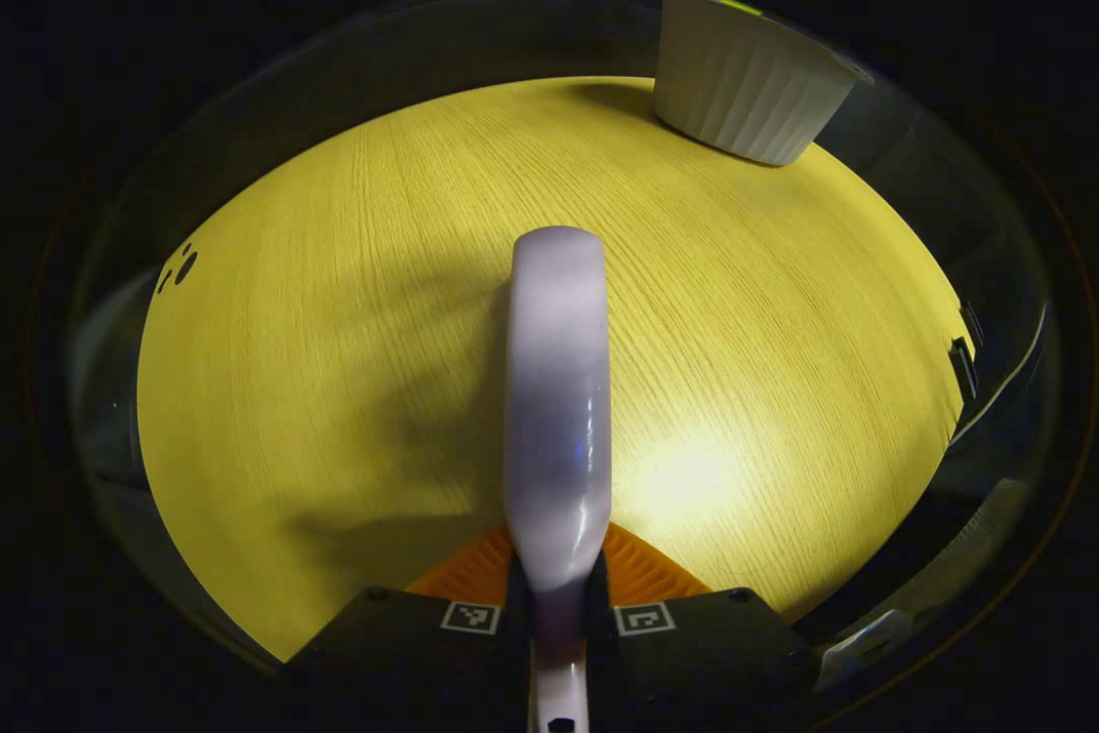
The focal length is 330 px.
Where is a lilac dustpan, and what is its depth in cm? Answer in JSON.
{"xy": [557, 393], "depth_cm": 10.6}
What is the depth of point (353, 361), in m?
0.15
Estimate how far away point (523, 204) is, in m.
0.18
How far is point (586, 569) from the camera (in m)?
0.09
